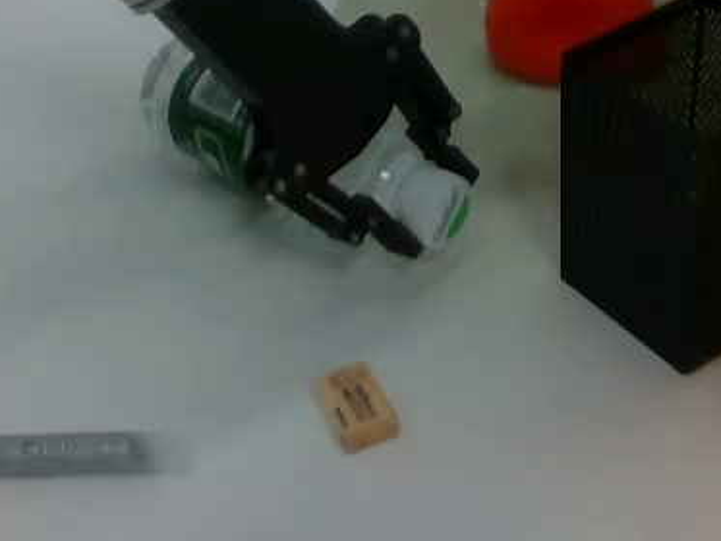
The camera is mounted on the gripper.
### Between the claim that the bottle at (198, 118) is further left than the eraser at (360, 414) and the claim that the eraser is further left than the bottle at (198, 118), which is correct, the first claim or the second claim?
the first claim

### Pick the item nearer the photo's right edge: the bottle at (198, 118) or the eraser?
the eraser

